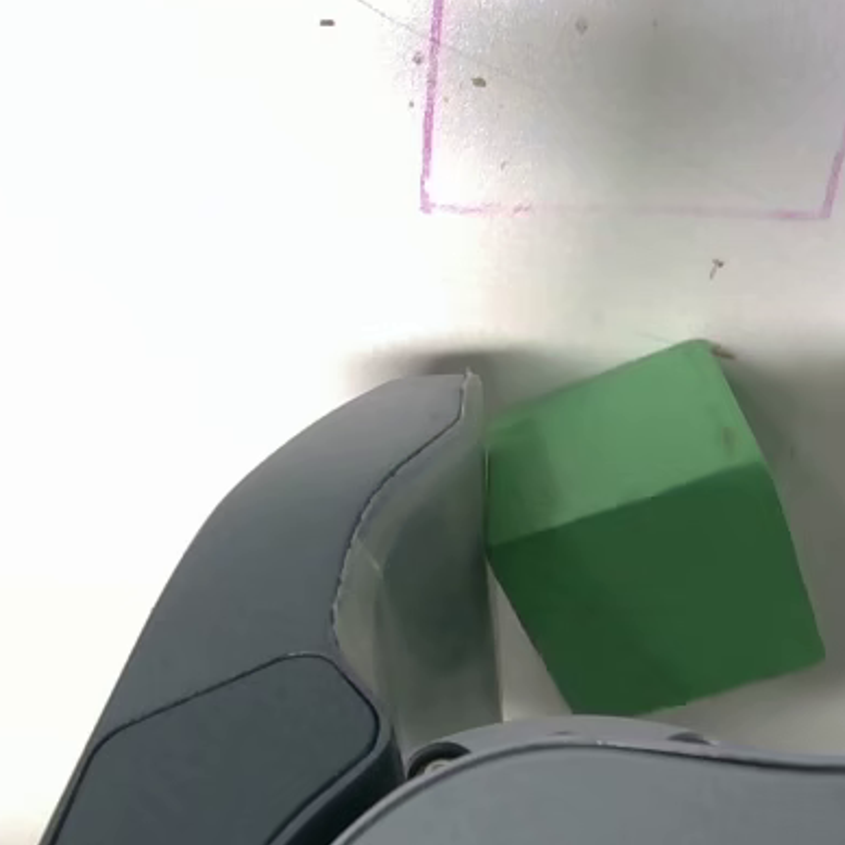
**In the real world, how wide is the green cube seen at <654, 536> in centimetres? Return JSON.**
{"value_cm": 4.0}

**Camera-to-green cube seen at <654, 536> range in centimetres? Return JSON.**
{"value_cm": 12.0}

